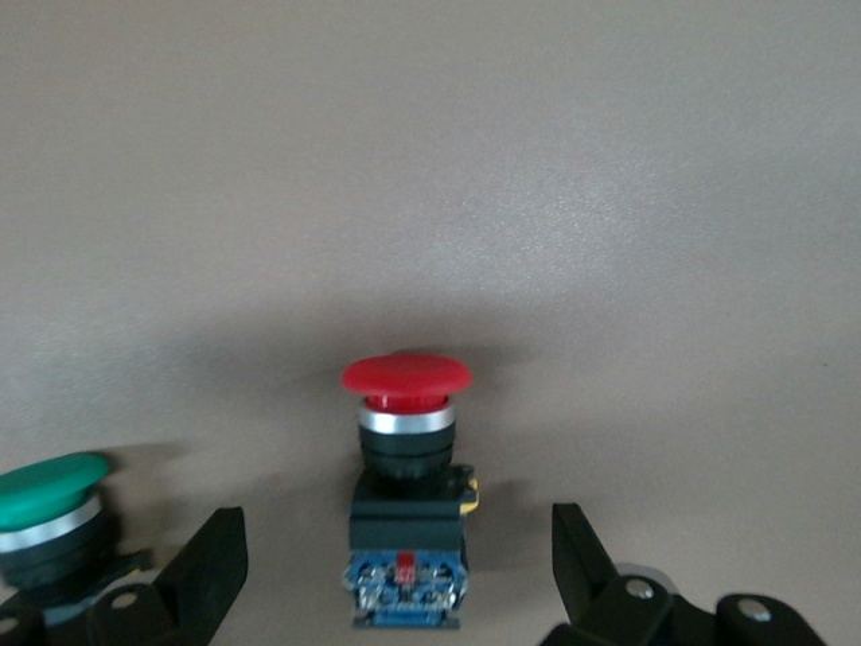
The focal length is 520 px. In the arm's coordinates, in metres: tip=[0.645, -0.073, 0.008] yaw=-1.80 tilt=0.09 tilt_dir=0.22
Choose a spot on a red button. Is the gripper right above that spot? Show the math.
Red button: at (398, 384)
Where the gripper would land: (399, 514)
Offset right in the image ~ 0.001 m
Offset up in the image ~ 0.041 m
Image right, in the arm's axes = (cos(yaw), sin(yaw)) = (cos(-1.80), sin(-1.80)) = (-0.227, -0.974)
Image up, in the arm's axes = (-sin(yaw), cos(yaw)) = (0.974, -0.227)
Move = offset right * image right + offset up * image up = 0.001 * (-0.227, -0.974) + 0.041 * (0.974, -0.227) = (0.040, -0.010) m
Target = tip + move = (0.645, -0.073) + (0.040, -0.010) = (0.685, -0.083) m
Length of the move = sqrt(0.040**2 + (-0.010)**2) = 0.041 m
Lined up (within 0.02 m)? 0.041 >= 0.02, so no
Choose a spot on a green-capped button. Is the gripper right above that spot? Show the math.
Green-capped button: at (41, 491)
Where the gripper would land: (399, 514)
Offset right in the image ~ -0.114 m
Offset up in the image ~ 0.008 m
Image right, in the arm's axes = (cos(yaw), sin(yaw)) = (cos(-1.80), sin(-1.80)) = (-0.227, -0.974)
Image up, in the arm's axes = (-sin(yaw), cos(yaw)) = (0.974, -0.227)
Move = offset right * image right + offset up * image up = -0.114 * (-0.227, -0.974) + 0.008 * (0.974, -0.227) = (0.034, 0.109) m
Target = tip + move = (0.645, -0.073) + (0.034, 0.109) = (0.679, 0.036) m
Length of the move = sqrt(0.034**2 + 0.109**2) = 0.114 m
Lined up (within 0.02 m)? 0.114 >= 0.02, so no
